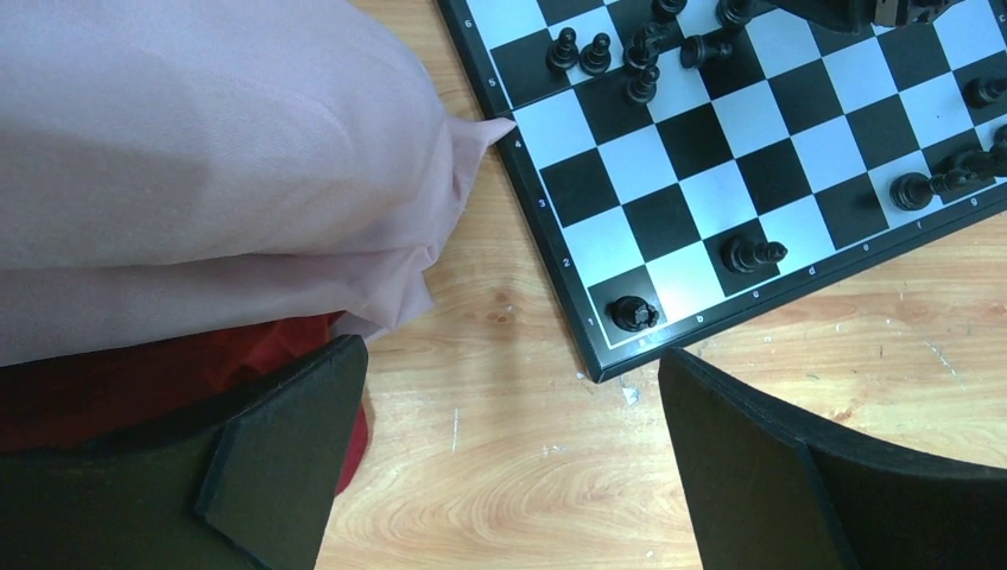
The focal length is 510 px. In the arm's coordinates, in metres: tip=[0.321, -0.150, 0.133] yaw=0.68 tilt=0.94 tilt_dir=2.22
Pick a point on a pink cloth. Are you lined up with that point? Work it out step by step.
Pink cloth: pixel (282, 181)
Spot straight below the gripper: (501, 340)
Offset right in the picture ~ -0.038 m
Offset up in the picture ~ 0.029 m
Picture right, in the arm's axes = (cos(yaw), sin(yaw)) = (cos(0.68), sin(0.68)) = (0.778, 0.629)
Picture up, in the arm's axes = (-sin(yaw), cos(yaw)) = (-0.629, 0.778)
Move = offset right * picture right + offset up * picture up = -0.038 * (0.778, 0.629) + 0.029 * (-0.629, 0.778) = (-0.048, -0.001) m
New position = tip + move = (0.321, -0.150) + (-0.048, -0.001) = (0.273, -0.151) m
Length of the move = sqrt((-0.048)**2 + (-0.001)**2) = 0.048 m
Lined up (within 0.02 m)? 0.048 >= 0.02, so no
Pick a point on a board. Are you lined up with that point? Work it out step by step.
Board: pixel (767, 147)
Spot straight below the gripper: (501, 340)
Offset right in the picture ~ 0.134 m
Offset up in the picture ~ 0.100 m
Picture right, in the arm's axes = (cos(yaw), sin(yaw)) = (cos(0.68), sin(0.68)) = (0.778, 0.629)
Picture up, in the arm's axes = (-sin(yaw), cos(yaw)) = (-0.629, 0.778)
Move = offset right * picture right + offset up * picture up = 0.134 * (0.778, 0.629) + 0.100 * (-0.629, 0.778) = (0.041, 0.162) m
New position = tip + move = (0.321, -0.150) + (0.041, 0.162) = (0.362, 0.012) m
Length of the move = sqrt(0.041**2 + 0.162**2) = 0.167 m
Lined up (within 0.02 m)? 0.167 >= 0.02, so no
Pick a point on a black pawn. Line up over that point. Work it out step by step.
Black pawn: pixel (596, 56)
Spot straight below the gripper: (501, 340)
Offset right in the picture ~ 0.042 m
Offset up in the picture ~ 0.138 m
Picture right, in the arm's axes = (cos(yaw), sin(yaw)) = (cos(0.68), sin(0.68)) = (0.778, 0.629)
Picture up, in the arm's axes = (-sin(yaw), cos(yaw)) = (-0.629, 0.778)
Move = offset right * picture right + offset up * picture up = 0.042 * (0.778, 0.629) + 0.138 * (-0.629, 0.778) = (-0.054, 0.134) m
New position = tip + move = (0.321, -0.150) + (-0.054, 0.134) = (0.267, -0.016) m
Length of the move = sqrt((-0.054)**2 + 0.134**2) = 0.144 m
Already lined up (within 0.02 m)? 0.144 >= 0.02, so no
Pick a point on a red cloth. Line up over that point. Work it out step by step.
Red cloth: pixel (75, 397)
Spot straight below the gripper: (501, 340)
Offset right in the picture ~ -0.083 m
Offset up in the picture ~ -0.007 m
Picture right, in the arm's axes = (cos(yaw), sin(yaw)) = (cos(0.68), sin(0.68)) = (0.778, 0.629)
Picture up, in the arm's axes = (-sin(yaw), cos(yaw)) = (-0.629, 0.778)
Move = offset right * picture right + offset up * picture up = -0.083 * (0.778, 0.629) + (-0.007) * (-0.629, 0.778) = (-0.060, -0.058) m
New position = tip + move = (0.321, -0.150) + (-0.060, -0.058) = (0.261, -0.208) m
Length of the move = sqrt((-0.060)**2 + (-0.058)**2) = 0.083 m
Already lined up (within 0.02 m)? 0.083 >= 0.02, so no
